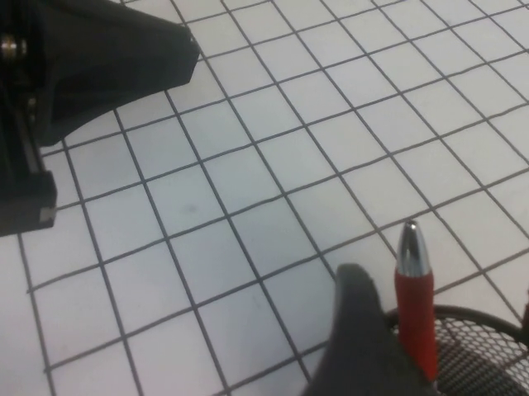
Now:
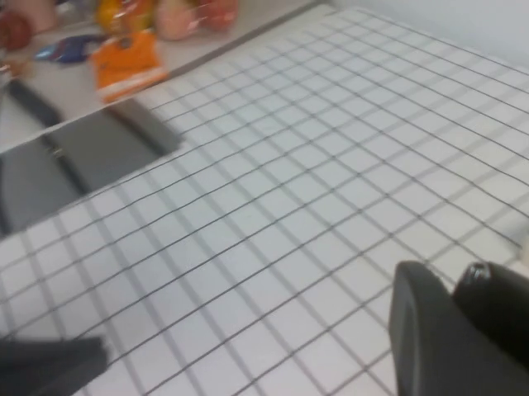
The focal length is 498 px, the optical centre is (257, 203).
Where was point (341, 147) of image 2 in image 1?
out of view
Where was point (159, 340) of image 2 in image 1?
[214, 112]
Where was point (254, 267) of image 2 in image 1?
[342, 55]
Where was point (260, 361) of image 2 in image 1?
[340, 158]
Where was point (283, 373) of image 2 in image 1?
[368, 175]
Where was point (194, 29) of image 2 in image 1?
out of view
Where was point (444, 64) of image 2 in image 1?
out of view
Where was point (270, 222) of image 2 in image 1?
[367, 8]
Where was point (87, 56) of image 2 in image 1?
out of view
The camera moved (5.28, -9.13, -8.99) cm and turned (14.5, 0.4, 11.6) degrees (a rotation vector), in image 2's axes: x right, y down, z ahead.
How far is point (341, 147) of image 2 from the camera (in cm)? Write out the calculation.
Same point in image 1: out of view, so can't triangulate
Depth ≈ 64.0 cm
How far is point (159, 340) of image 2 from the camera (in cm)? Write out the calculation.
Same point in image 1: (214, 112)
Lens distortion: small
Without the rotation = (214, 112) rotated by (-14.5, -0.4, -11.6) degrees = (206, 249)
Disparity in y = 249 - 340 = -91 px
Pixels from centre = 249 - 203 = 46 px
Depth = (focal length * move down - pixels from centre * move ahead) / disparity = (498 * (-9.13) - 46 * (-8.99)) / (-91) = (-4546.74 - (-413.54)) / (-91) = -4133.2 / (-91) = 45.4 cm
